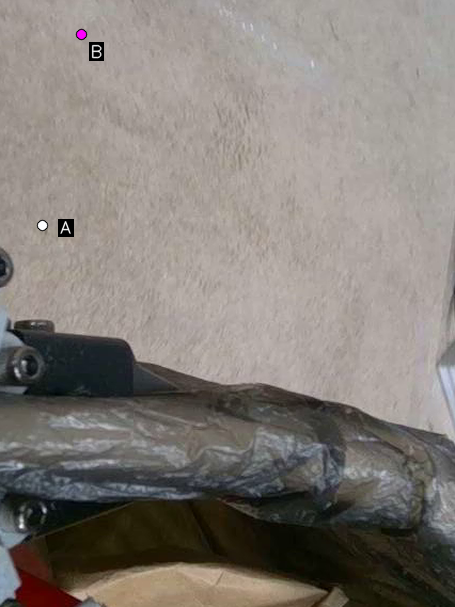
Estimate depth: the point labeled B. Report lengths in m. 0.542 m
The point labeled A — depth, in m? 0.509 m
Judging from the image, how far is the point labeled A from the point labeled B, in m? 0.192 m
